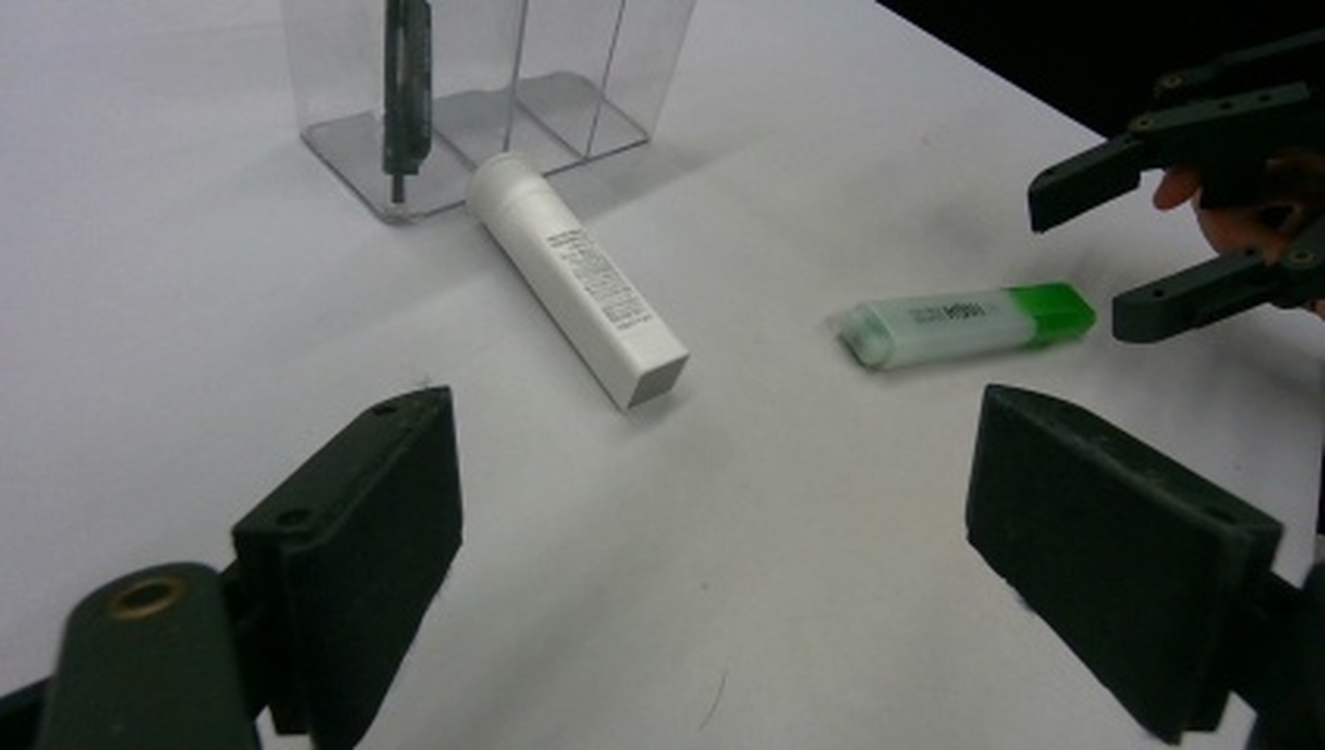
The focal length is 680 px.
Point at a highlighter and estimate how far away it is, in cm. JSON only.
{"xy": [960, 323], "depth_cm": 24.3}
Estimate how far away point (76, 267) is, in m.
0.174
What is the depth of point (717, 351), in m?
0.220
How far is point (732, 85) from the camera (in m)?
0.347
